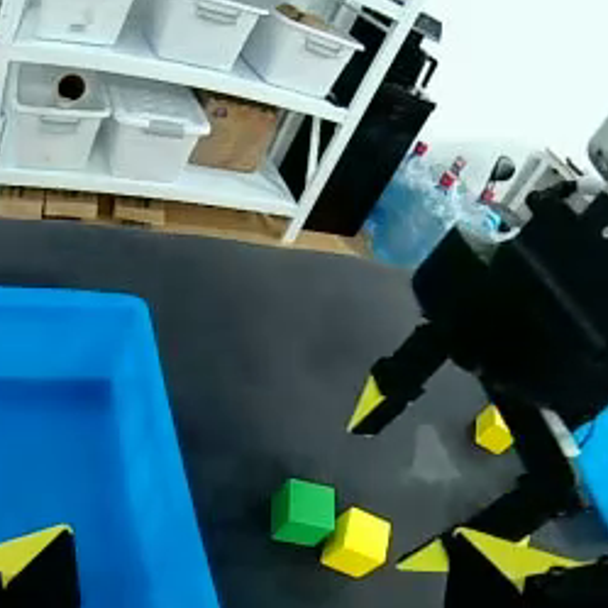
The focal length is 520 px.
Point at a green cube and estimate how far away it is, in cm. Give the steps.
Position in the image: (304, 506)
Edges: (302, 479), (302, 543)
Span in pixels = 543 - 479 = 64 px
Actual span ~ 3.9 cm
Distance from the camera = focal length * actual span / span in pixels = 520 * 3.9 / 64 = 31.7 cm
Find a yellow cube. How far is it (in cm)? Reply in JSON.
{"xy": [360, 545], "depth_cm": 28.8}
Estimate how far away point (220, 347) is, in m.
0.390
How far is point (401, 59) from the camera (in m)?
1.550
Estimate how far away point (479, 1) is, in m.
1.758
